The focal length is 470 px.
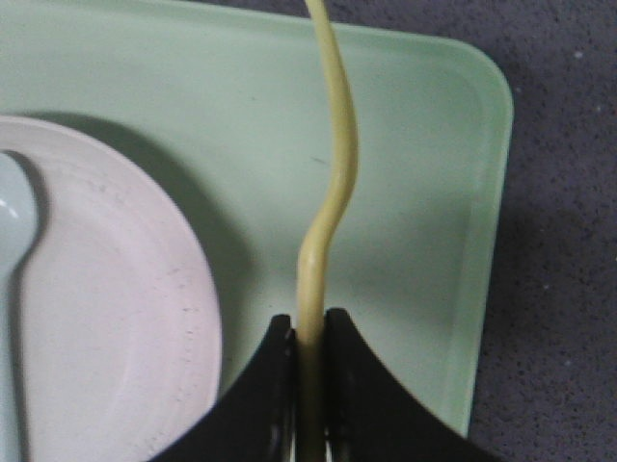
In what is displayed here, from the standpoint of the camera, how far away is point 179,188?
222mm

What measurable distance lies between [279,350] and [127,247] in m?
0.145

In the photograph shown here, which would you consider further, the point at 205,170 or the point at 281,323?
the point at 205,170

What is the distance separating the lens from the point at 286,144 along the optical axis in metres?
0.225

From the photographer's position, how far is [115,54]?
0.226 m

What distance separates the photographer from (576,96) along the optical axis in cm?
22.9

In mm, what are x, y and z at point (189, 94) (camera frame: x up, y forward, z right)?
(59, 225, -55)

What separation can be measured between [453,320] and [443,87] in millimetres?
109

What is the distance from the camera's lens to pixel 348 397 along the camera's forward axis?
7.7 centimetres

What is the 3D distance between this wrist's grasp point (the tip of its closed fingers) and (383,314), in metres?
0.109

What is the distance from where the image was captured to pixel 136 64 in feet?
0.740

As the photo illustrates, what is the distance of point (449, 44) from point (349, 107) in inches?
2.23

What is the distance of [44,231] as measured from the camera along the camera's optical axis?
21.5cm

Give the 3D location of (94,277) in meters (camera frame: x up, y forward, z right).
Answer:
(-0.026, 0.216, -0.095)

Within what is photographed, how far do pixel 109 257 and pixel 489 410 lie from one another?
0.615 feet

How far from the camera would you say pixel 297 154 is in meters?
0.225

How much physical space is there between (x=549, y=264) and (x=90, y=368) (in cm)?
21.6

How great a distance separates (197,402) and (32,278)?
94 mm

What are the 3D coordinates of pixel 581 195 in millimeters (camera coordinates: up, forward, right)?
(11, 226, 130)

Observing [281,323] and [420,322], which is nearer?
[281,323]

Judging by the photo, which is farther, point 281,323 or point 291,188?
point 291,188

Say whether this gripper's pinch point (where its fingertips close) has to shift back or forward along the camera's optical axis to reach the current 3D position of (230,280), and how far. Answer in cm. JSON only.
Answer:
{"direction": "forward", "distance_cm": 10.4}

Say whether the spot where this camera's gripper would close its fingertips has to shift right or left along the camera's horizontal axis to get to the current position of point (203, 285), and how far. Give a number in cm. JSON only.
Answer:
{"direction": "left", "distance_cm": 4.5}

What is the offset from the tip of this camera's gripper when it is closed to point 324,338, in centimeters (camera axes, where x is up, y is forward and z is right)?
(0.7, -1.8, 0.1)

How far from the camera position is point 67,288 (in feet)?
0.709
